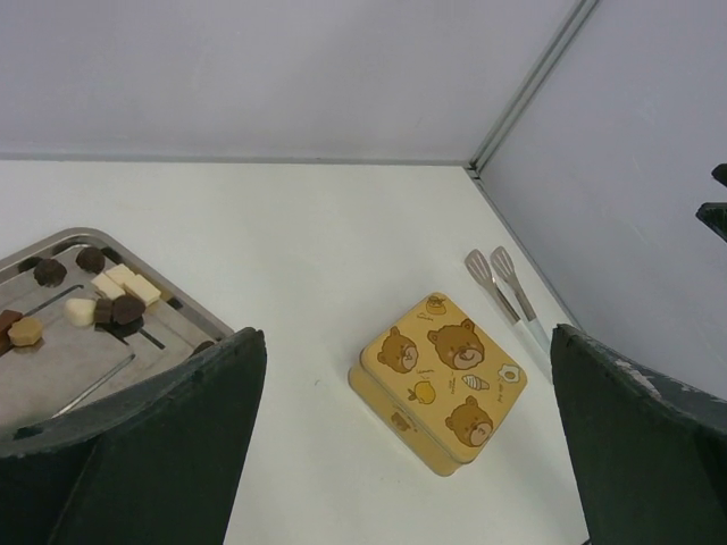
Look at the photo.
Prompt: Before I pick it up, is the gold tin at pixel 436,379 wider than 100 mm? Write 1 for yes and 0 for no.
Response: 1

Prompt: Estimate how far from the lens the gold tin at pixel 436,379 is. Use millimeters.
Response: Along the camera's viewing axis, the gold tin at pixel 436,379 is 613 mm out.

